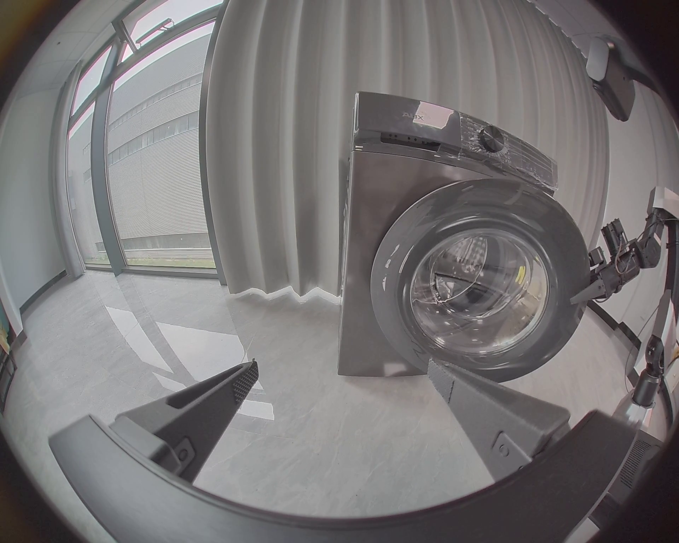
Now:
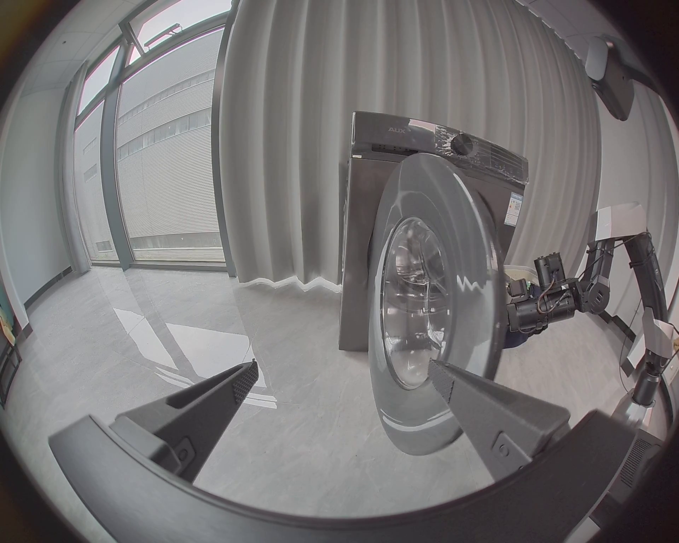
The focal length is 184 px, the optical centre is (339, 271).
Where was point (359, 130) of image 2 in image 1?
[363, 116]
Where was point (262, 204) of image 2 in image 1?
[252, 207]
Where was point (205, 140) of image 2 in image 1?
[194, 139]
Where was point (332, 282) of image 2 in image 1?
[331, 294]
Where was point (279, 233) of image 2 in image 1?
[273, 240]
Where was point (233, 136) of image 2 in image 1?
[221, 132]
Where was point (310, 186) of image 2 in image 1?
[306, 188]
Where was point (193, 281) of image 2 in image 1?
[184, 290]
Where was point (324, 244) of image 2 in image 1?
[321, 251]
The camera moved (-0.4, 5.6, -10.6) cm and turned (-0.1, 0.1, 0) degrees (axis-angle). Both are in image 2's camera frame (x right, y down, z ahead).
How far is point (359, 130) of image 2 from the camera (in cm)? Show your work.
Same point in image 1: (363, 116)
Lens distortion: too large to triangulate
Depth ≈ 38.3 cm
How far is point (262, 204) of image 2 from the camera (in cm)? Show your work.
Same point in image 1: (252, 207)
Lens distortion: too large to triangulate
Depth ≈ 94.9 cm
